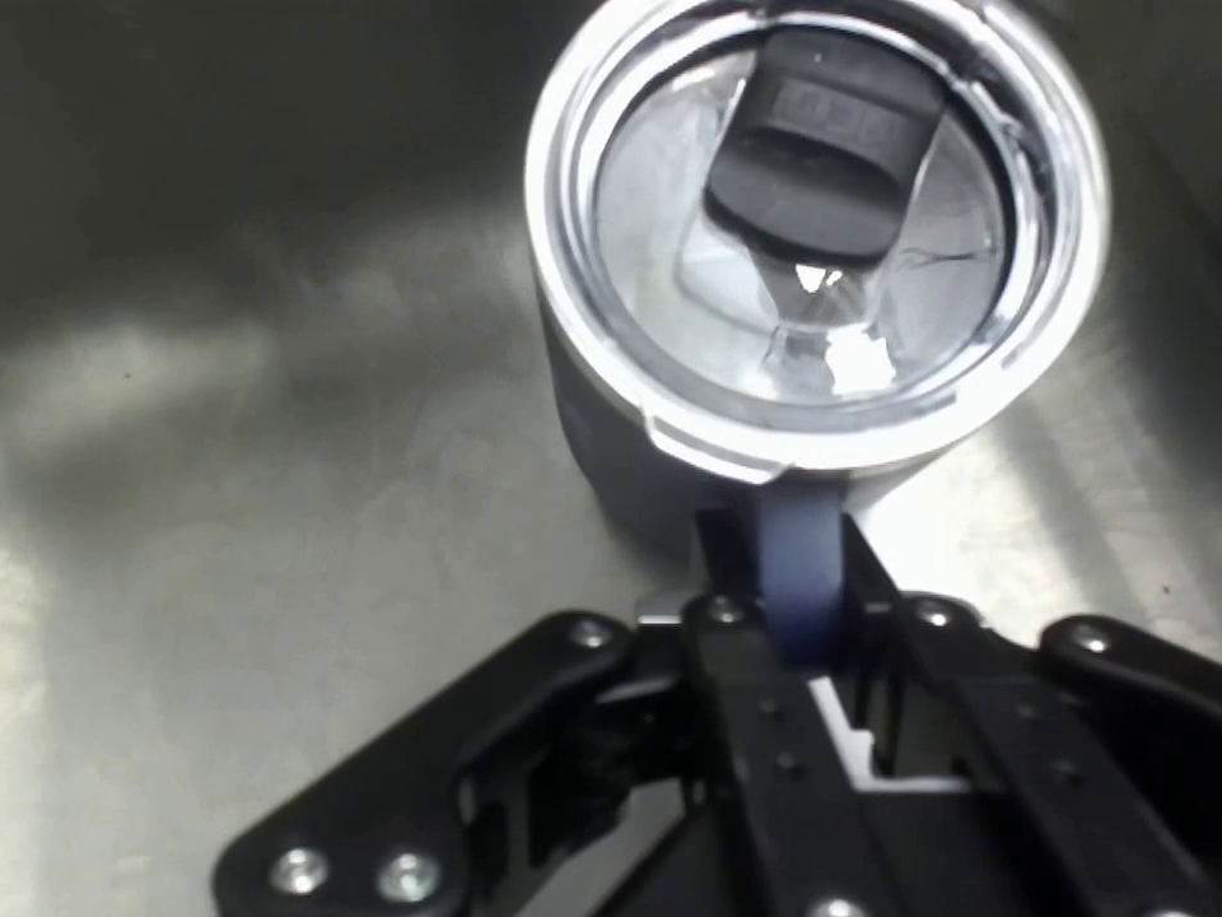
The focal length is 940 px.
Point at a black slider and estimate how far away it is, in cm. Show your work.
Position in the image: (825, 144)
Opposite edges: (733, 117), (914, 181)
Size in the image = √((914 - 733)² + (181 - 117)²) = 192 px
Physical size ≈ 3.0 cm
Distance = focal length × physical size / size in the image = 940 × 3.0 / 192 = 14.7 cm
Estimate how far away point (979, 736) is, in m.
0.097
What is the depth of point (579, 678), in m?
0.112
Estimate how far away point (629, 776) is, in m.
0.123
